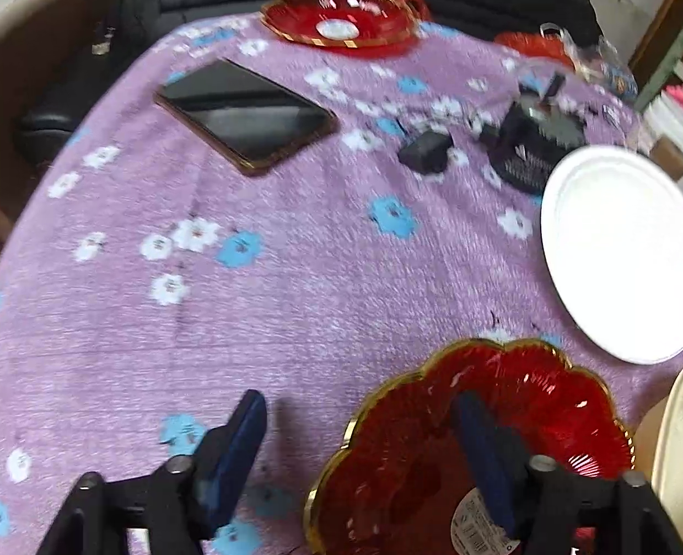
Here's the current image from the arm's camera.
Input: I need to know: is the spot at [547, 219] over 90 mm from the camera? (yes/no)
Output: yes
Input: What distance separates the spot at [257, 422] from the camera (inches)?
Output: 3.9 in from the camera.
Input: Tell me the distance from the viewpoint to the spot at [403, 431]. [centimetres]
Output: Its depth is about 12.1 cm.
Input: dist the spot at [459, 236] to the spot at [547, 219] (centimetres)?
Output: Roughly 5.2 cm in a straight line.
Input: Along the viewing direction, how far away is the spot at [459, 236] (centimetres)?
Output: Roughly 18.4 cm.
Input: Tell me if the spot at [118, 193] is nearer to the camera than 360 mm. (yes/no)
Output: yes
